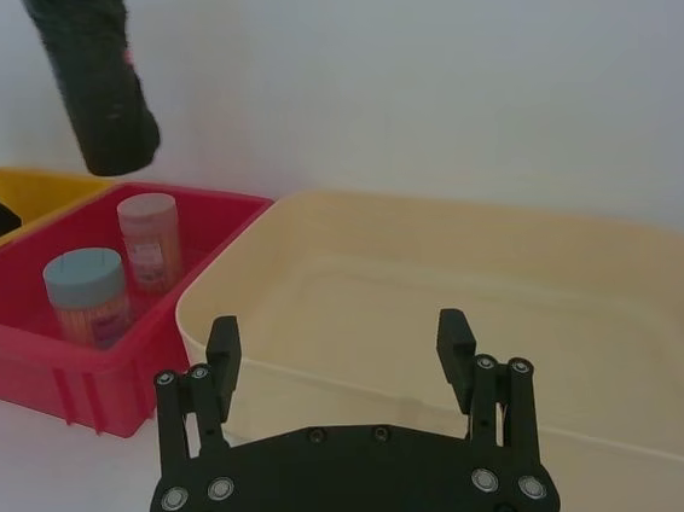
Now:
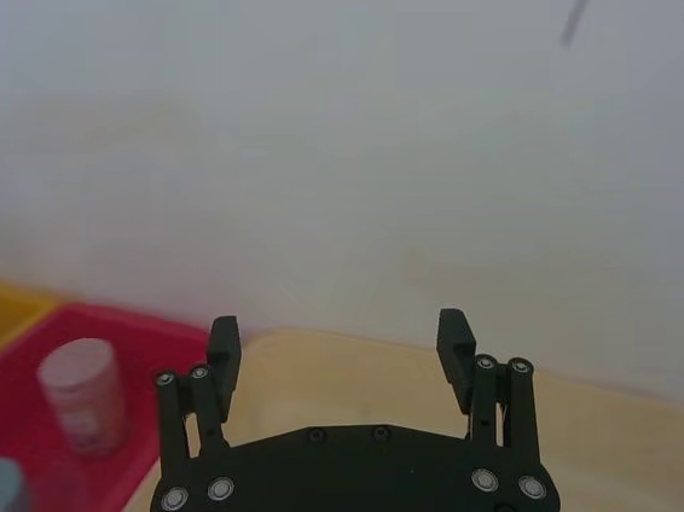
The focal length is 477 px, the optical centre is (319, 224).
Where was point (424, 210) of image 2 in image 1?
[438, 73]
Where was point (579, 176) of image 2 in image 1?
[562, 32]
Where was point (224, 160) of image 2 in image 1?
[272, 40]
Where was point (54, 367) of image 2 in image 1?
[129, 206]
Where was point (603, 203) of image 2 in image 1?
[582, 55]
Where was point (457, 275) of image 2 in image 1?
[464, 132]
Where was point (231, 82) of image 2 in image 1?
out of view
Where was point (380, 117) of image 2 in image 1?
out of view
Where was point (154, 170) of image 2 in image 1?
[211, 55]
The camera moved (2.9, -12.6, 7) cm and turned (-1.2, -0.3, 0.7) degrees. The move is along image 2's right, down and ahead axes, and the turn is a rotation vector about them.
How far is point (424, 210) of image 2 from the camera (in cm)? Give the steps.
In image 1: (438, 73)
Lens distortion: small
With the camera's turn undone = (438, 73) rotated by (1.2, 0.3, -0.7) degrees = (440, 60)
Parallax in y = 60 − 210 = -150 px
Pixels from centre = 60 − 224 = -164 px
Depth = (focal length × move down − pixels from centre × move ahead) ÷ parallax = (477 × (-12.6) − (-164) × 7) ÷ (-150) = (-6010.2 − (-1148)) ÷ (-150) = -4862.2 ÷ (-150) = 32.4 cm
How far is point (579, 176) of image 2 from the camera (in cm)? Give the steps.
In image 1: (562, 32)
Lens distortion: small
With the camera's turn undone = (562, 32) rotated by (1.2, 0.3, -0.7) degrees = (565, 17)
Parallax in y = 17 − 176 = -159 px
Pixels from centre = 17 − 224 = -207 px
Depth = (focal length × move down − pixels from centre × move ahead) ÷ parallax = (477 × (-12.6) − (-207) × 7) ÷ (-159) = (-6010.2 − (-1449)) ÷ (-159) = -4561.2 ÷ (-159) = 28.7 cm
